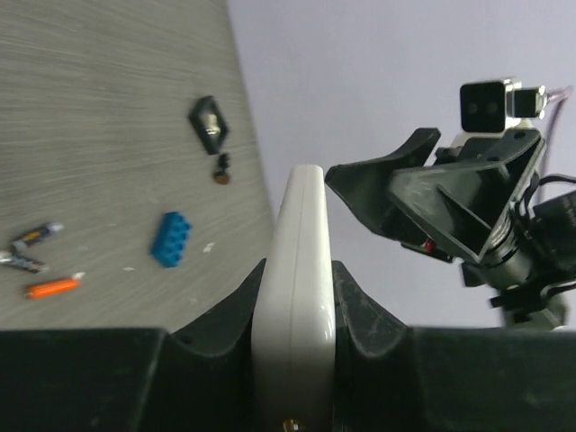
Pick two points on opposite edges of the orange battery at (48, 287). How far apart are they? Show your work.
Physical size: about 4.5 cm
Endpoints: (24, 294), (79, 280)
Size in the image = sqrt((79 - 24)^2 + (294 - 280)^2) = 57 px
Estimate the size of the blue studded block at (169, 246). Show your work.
Physical size: about 7.0 cm
Endpoints: (163, 265), (180, 213)
Size in the image = sqrt((180 - 163)^2 + (265 - 213)^2) = 55 px
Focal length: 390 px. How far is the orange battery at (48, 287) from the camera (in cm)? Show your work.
Depth = focal length * physical size / size in the image = 390 * 4.5 / 57 = 30.8 cm
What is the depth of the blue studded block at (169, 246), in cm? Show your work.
Depth = focal length * physical size / size in the image = 390 * 7.0 / 55 = 49.6 cm
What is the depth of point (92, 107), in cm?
40.4
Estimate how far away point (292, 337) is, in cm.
7.6
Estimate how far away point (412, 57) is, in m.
0.746
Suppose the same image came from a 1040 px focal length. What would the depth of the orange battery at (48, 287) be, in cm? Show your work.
Depth = focal length * physical size / size in the image = 1040 * 4.5 / 57 = 82.1 cm
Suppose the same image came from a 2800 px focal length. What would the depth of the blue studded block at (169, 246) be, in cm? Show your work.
Depth = focal length * physical size / size in the image = 2800 * 7.0 / 55 = 356.4 cm
